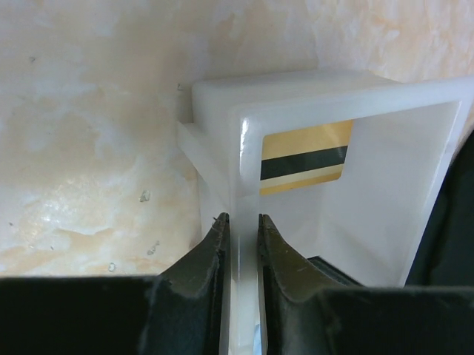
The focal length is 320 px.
What's the horizontal offset of the gold credit card from the tool tip in this view (meters)? Format: JSON Positive means right.

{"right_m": 0.034}

Tool tip moves 0.019 m along its heading. Still short of the gold credit card afterwards? Format: JSON

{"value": true}

